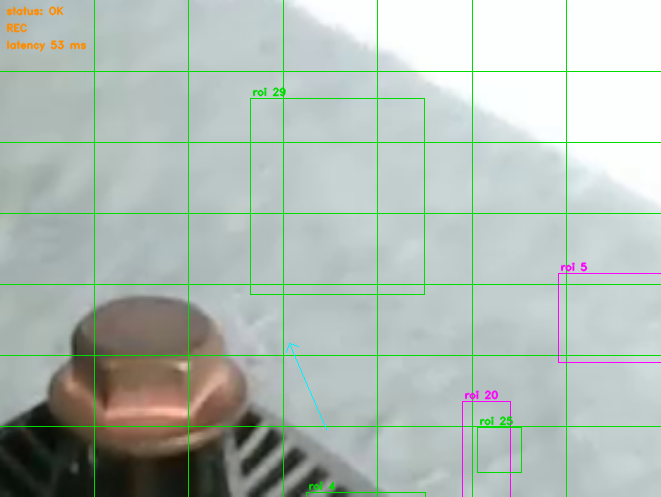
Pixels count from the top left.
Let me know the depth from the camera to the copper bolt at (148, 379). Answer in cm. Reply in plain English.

The distance between the lens and the copper bolt at (148, 379) is 10.6 centimetres.

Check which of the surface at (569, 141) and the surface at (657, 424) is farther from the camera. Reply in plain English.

Of the surface at (569, 141) and the surface at (657, 424), the one farther from the camera is the surface at (569, 141).

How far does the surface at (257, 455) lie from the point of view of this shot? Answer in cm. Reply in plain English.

The estimated depth of the surface at (257, 455) from the camera is 10.6 centimetres.

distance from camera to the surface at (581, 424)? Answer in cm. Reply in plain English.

In camera coordinates, the surface at (581, 424) has a depth of 39.2 centimetres.

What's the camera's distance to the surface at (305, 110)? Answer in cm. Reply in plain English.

The distance from the camera to the surface at (305, 110) is 42.6 centimetres.

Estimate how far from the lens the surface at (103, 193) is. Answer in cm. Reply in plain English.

The surface at (103, 193) lies at roughly 35.4 centimetres from the camera.

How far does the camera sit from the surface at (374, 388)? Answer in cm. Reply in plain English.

From where the picture was taken, the surface at (374, 388) is about 35.8 centimetres away.

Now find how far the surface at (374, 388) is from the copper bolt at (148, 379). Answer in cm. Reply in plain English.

As the crow flies, the copper bolt at (148, 379) to the surface at (374, 388) is 25.7 centimetres.

